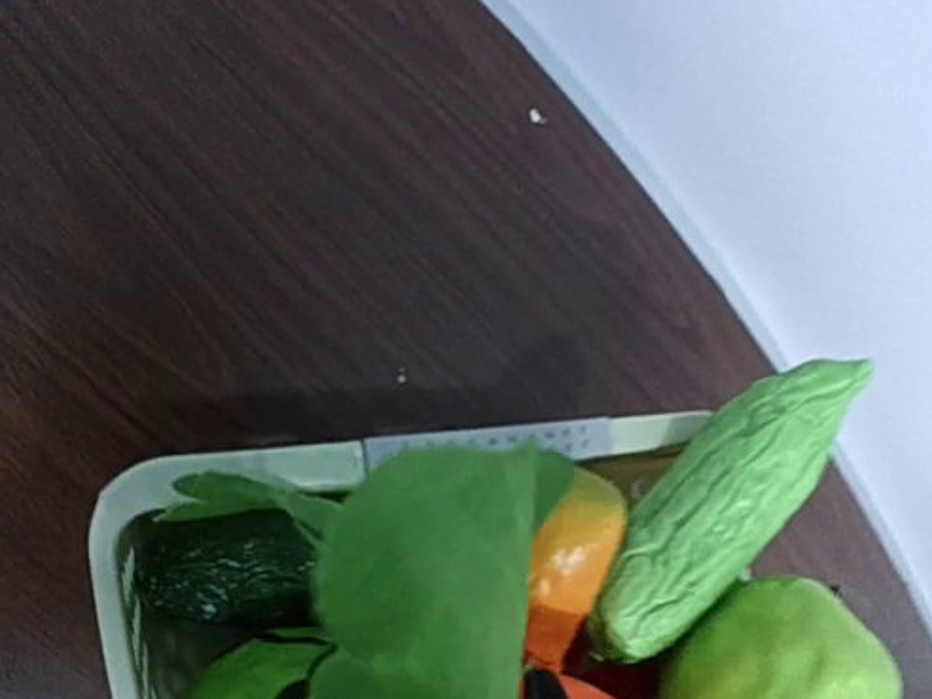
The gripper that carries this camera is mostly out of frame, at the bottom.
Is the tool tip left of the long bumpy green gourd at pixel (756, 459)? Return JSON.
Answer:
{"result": true}
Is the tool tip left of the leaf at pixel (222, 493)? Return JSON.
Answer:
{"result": false}
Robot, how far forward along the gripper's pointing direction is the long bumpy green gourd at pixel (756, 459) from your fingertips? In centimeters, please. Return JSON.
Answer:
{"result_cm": 8.9}
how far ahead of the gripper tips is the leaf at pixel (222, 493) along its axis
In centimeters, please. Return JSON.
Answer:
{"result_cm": 4.4}
